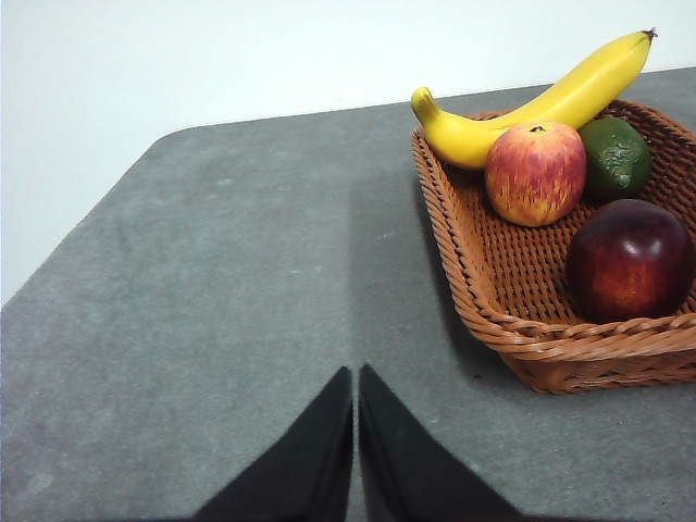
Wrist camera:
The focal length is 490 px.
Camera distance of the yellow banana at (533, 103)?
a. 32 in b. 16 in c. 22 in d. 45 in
b.
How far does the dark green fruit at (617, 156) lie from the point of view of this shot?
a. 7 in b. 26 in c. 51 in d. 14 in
d.
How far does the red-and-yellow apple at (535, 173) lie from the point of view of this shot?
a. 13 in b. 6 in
a.
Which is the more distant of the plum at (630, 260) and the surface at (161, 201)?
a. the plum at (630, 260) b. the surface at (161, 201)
b.
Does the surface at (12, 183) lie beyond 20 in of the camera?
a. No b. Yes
b.
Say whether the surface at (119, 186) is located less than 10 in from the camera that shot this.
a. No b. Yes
a.
